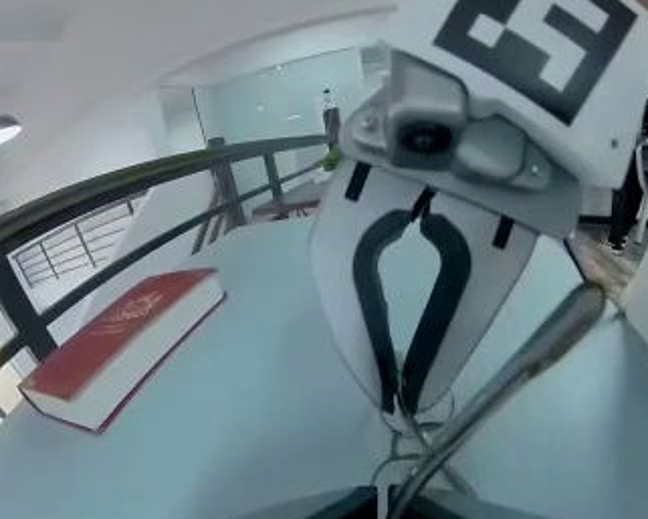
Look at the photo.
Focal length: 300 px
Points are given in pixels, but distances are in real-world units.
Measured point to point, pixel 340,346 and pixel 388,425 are 103 millimeters apart.
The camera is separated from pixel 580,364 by 186 millimeters.
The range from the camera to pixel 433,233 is 135 millimeters.
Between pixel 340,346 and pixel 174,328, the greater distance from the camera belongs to pixel 174,328.
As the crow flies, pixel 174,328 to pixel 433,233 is 358 millimeters.
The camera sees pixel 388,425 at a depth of 187 millimeters.
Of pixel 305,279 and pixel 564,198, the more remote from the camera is pixel 305,279.
